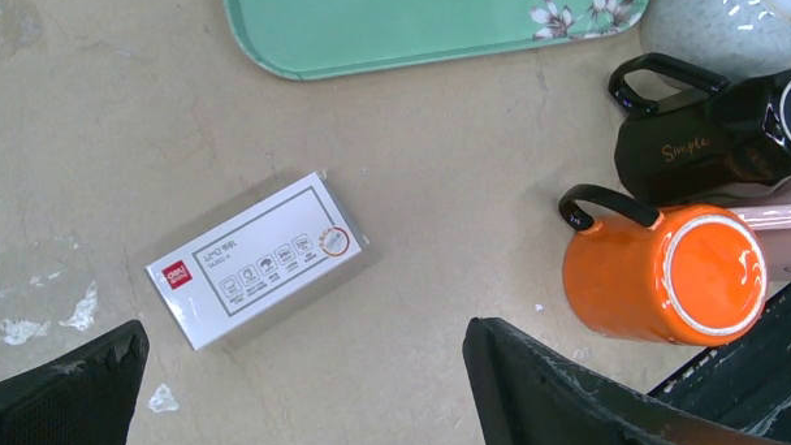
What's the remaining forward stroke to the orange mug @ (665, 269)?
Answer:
11.5 cm
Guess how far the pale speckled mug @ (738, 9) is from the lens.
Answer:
34.5 cm
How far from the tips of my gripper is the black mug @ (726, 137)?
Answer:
29.8 cm
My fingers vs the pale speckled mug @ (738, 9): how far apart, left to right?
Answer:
right by 25.2 cm
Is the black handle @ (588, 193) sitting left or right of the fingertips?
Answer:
right
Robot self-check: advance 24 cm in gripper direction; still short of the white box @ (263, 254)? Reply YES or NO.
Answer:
NO
